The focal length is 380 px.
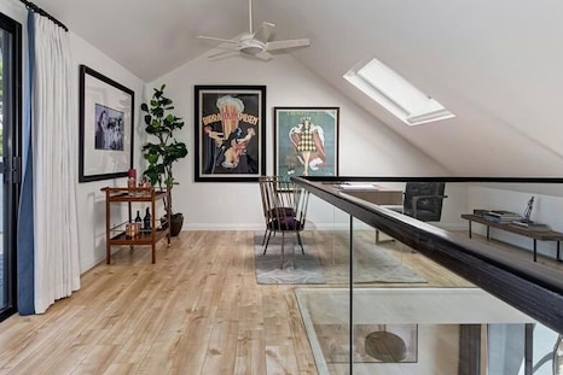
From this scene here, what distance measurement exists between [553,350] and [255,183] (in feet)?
18.2

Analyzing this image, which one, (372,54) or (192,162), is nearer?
(372,54)

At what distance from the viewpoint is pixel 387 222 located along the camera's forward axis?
103cm

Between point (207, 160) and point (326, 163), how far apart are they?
76.5 inches

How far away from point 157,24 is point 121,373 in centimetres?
356

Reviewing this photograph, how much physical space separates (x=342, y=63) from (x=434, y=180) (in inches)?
77.2

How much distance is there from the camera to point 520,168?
4326 millimetres

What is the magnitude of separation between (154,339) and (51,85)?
208 centimetres

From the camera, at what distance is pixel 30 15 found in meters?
2.70

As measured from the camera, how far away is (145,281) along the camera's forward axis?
352 cm

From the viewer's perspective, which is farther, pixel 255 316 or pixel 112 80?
pixel 112 80

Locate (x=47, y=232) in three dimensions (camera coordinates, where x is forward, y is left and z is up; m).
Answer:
(2.81, 1.78, -0.34)

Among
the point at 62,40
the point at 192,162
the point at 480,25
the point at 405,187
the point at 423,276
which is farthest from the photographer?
the point at 192,162

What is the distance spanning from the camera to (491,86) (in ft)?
9.95

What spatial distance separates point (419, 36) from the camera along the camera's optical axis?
9.90ft

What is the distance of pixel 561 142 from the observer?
10.3 feet

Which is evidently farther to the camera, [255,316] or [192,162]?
[192,162]

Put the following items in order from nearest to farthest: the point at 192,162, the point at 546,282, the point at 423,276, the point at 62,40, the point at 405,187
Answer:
the point at 546,282 < the point at 423,276 < the point at 62,40 < the point at 405,187 < the point at 192,162

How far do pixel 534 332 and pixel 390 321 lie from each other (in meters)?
1.22

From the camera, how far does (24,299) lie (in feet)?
8.95

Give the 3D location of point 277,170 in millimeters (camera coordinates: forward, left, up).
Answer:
(6112, 77, 283)

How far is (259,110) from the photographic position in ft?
19.8

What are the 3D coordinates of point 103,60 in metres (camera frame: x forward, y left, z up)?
(4.19, 2.05, 1.46)
